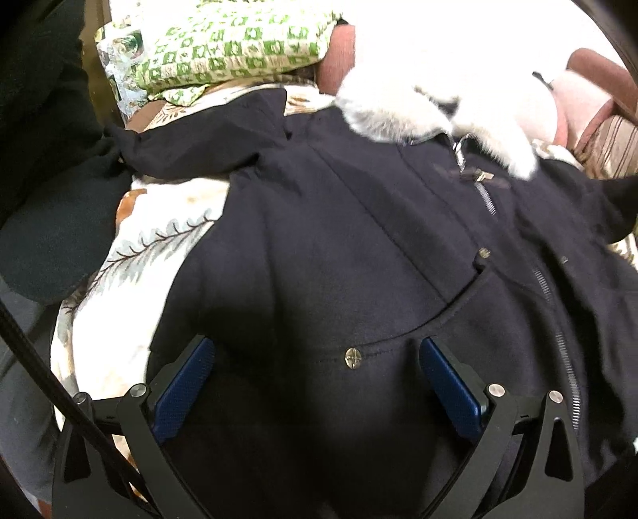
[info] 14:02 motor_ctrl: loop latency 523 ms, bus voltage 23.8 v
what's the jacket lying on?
a leaf-patterned cloth
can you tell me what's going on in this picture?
a dark zip-up coat with a pale furry collar is spread out on patterned fabric, with two gripper jaws with blue pads in front of it and a green and white patterned cushion behind.
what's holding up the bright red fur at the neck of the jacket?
the fur isn't red, it's white
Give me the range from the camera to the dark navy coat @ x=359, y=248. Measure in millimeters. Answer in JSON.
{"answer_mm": 150}
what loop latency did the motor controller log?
it logged a loop latency of 523 ms.
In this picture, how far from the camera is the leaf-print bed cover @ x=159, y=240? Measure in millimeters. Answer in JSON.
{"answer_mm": 200}
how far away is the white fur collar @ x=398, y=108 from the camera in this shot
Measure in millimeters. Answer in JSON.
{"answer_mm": 270}
